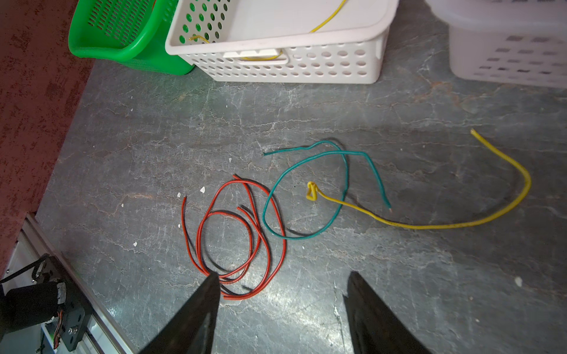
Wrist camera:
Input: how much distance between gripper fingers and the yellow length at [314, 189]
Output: Roughly 13.6 centimetres
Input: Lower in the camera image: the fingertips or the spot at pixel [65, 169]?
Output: The fingertips
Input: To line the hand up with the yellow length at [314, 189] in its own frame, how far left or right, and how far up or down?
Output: Right by 3.6 centimetres / down by 2.6 centimetres
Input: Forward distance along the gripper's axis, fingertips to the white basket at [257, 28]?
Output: Roughly 29.2 centimetres
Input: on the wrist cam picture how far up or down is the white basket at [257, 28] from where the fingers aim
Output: Up by 13.6 centimetres
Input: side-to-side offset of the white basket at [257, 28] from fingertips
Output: Left by 3.7 centimetres
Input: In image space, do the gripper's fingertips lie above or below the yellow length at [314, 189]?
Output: Below
